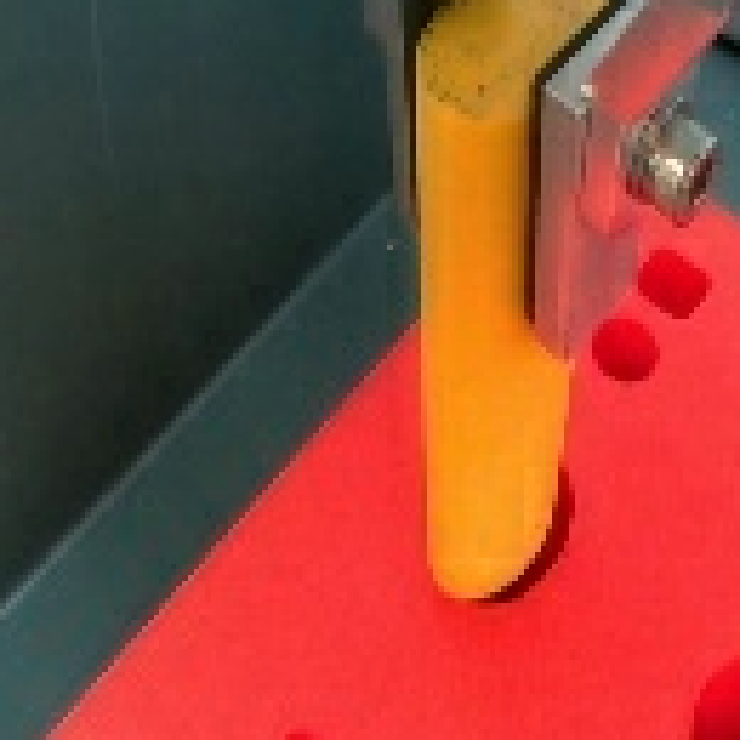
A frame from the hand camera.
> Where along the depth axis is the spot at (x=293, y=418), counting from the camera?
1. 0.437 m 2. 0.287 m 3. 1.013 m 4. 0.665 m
2
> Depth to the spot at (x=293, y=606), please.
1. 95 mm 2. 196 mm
2
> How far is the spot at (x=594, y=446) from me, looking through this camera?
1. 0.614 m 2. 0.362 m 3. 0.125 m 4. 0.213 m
4
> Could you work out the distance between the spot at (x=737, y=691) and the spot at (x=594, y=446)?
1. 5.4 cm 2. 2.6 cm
1
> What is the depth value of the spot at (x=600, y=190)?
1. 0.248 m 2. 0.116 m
2
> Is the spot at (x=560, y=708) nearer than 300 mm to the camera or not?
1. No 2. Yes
2
